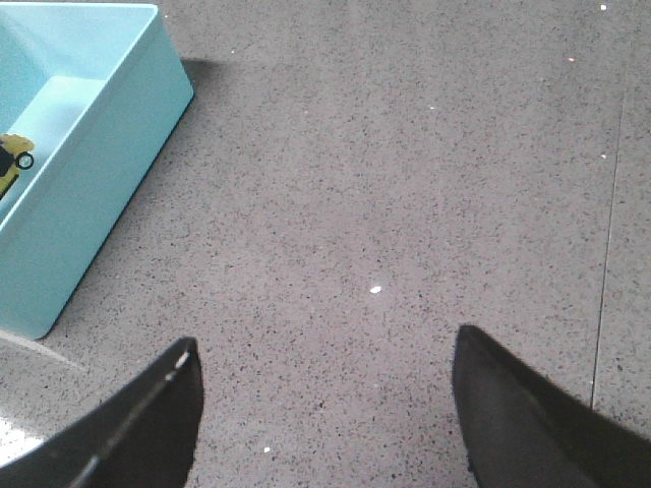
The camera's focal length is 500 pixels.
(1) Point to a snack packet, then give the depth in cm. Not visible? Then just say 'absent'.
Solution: absent
